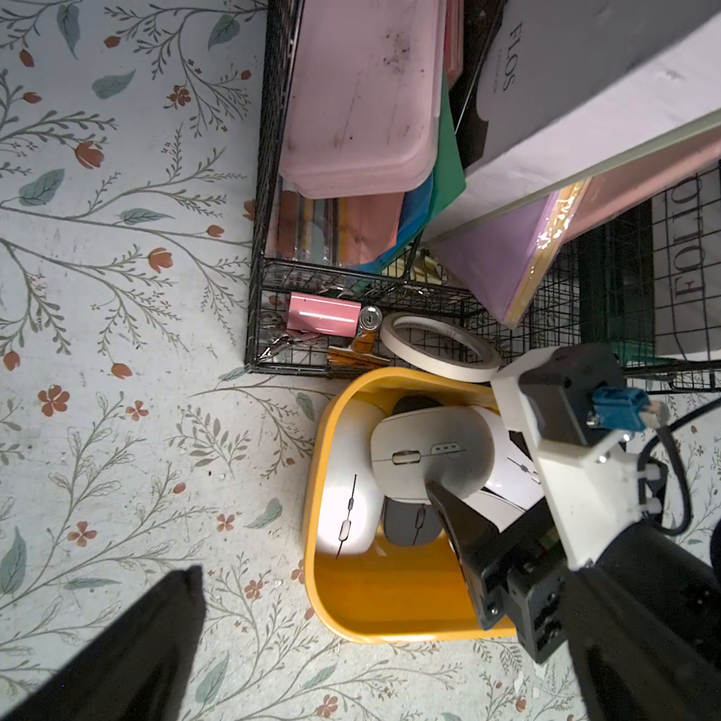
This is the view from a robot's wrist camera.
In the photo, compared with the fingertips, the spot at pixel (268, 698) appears lower.
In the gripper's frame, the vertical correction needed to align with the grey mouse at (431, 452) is 3 inches down.
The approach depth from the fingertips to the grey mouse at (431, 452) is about 6 inches.
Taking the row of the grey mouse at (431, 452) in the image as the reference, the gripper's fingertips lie below it.
